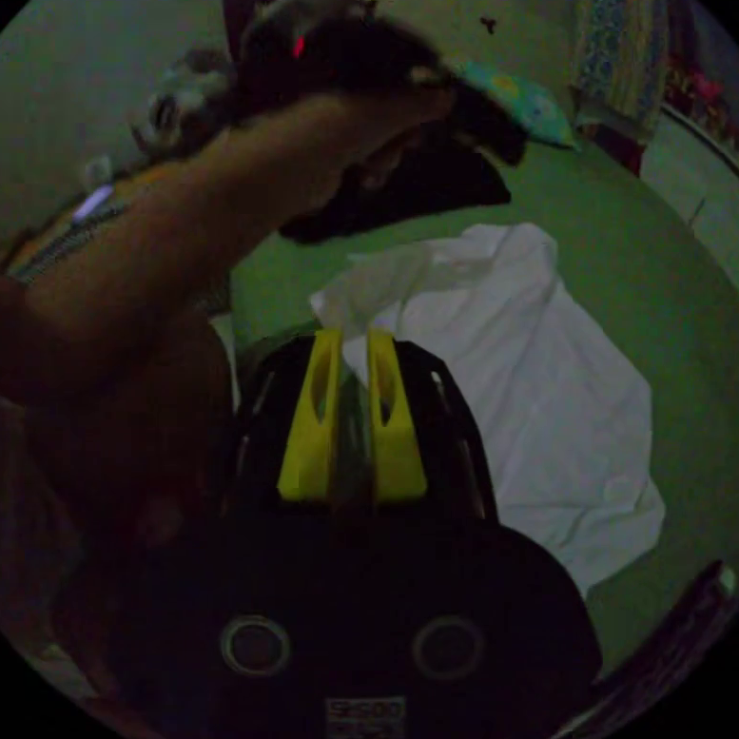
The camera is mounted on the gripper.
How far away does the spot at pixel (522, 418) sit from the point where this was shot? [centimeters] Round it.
28 cm

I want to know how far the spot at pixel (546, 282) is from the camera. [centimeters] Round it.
33 cm

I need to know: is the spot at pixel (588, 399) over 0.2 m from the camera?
Yes

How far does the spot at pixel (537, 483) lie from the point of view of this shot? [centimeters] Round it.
25 cm

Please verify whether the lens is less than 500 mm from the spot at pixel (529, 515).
Yes

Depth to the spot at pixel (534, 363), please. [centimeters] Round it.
30 cm

